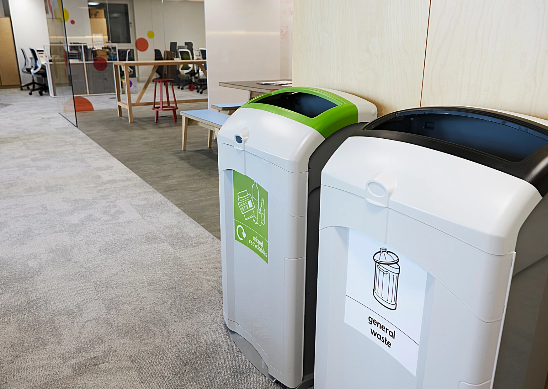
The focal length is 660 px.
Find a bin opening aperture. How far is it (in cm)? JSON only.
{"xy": [300, 103], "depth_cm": 226.3}
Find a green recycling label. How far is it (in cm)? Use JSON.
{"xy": [251, 214], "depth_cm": 216.1}
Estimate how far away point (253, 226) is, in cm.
215.8
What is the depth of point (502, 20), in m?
1.832
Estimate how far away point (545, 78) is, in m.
1.794
